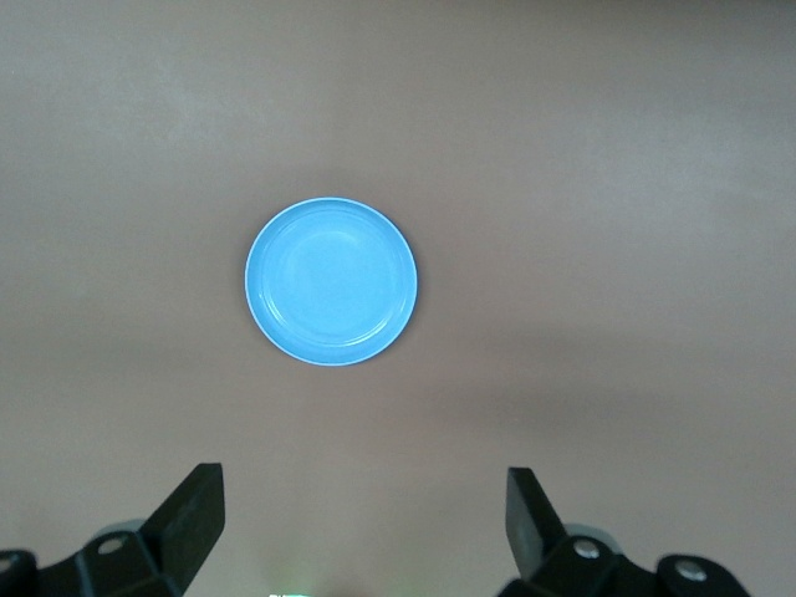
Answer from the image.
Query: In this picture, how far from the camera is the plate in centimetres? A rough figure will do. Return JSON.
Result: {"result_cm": 57}
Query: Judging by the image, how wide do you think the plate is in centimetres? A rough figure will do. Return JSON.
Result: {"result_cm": 20}
